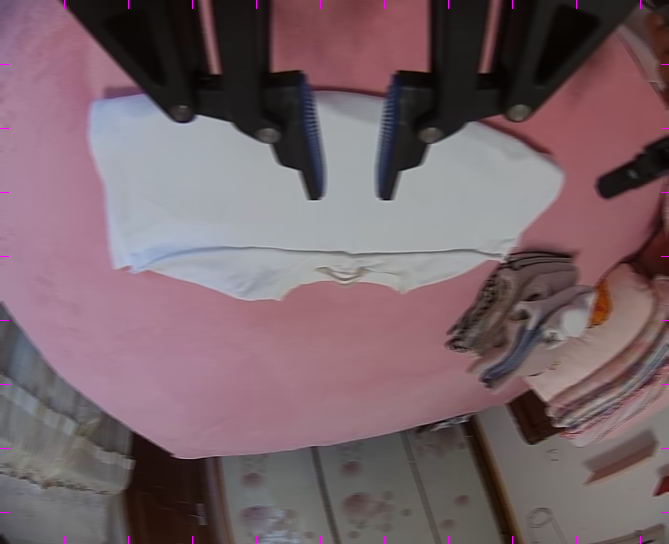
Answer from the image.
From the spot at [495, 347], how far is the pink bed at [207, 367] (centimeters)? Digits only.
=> 52.8
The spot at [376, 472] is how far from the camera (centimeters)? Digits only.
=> 177.0
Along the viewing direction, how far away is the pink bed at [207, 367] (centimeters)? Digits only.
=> 48.3
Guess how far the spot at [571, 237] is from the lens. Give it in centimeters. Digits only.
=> 43.7
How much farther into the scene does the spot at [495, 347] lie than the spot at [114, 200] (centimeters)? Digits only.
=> 25.0
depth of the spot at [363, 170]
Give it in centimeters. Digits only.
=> 26.5
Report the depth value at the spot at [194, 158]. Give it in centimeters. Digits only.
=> 22.1
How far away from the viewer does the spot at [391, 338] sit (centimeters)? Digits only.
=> 53.9
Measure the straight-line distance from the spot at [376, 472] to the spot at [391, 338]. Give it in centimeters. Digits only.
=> 182.8
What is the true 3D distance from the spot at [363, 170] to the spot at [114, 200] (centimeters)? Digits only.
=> 24.6
